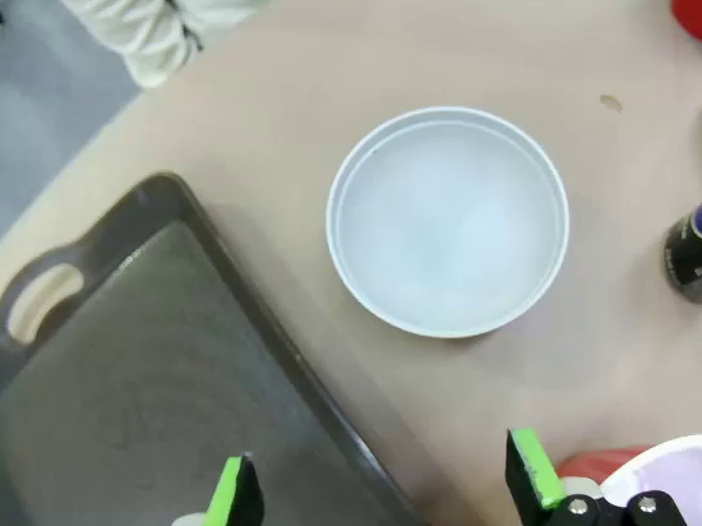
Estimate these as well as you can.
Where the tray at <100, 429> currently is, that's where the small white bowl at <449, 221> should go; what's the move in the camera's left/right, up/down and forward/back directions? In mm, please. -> 219 millimeters to the left, 131 millimeters down, 6 millimeters forward.
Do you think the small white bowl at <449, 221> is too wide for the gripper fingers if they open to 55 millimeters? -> Yep.
